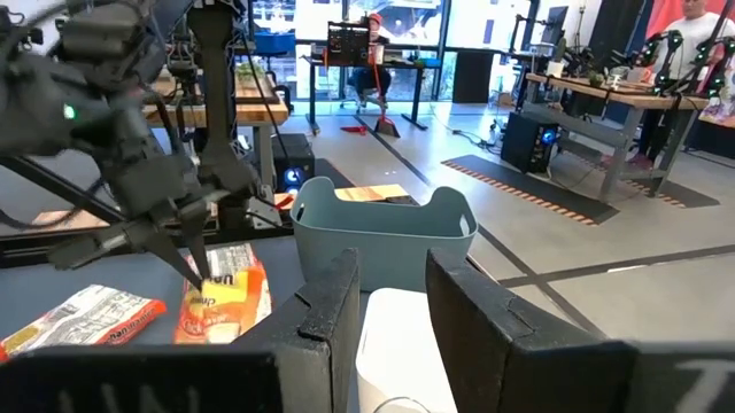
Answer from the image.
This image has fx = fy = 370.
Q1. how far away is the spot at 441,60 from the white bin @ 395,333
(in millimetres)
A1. 4544

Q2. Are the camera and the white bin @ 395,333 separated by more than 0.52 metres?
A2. no

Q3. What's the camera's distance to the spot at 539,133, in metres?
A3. 3.168

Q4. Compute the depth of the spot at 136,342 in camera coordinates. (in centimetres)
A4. 45.5

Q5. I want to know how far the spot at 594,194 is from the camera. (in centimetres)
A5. 298.0

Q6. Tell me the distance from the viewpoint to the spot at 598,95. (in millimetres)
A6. 2624

